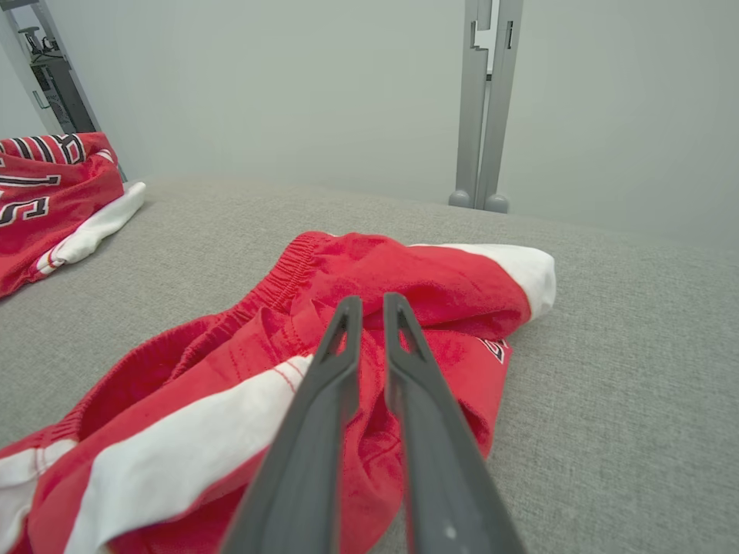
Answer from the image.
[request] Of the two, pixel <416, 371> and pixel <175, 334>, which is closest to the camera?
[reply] pixel <416, 371>
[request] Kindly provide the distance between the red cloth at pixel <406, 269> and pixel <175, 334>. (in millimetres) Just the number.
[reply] 124
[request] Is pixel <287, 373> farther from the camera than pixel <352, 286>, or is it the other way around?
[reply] pixel <352, 286>
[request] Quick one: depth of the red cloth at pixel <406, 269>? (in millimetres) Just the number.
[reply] 182
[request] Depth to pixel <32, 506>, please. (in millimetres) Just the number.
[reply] 125
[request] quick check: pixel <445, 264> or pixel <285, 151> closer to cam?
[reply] pixel <445, 264>
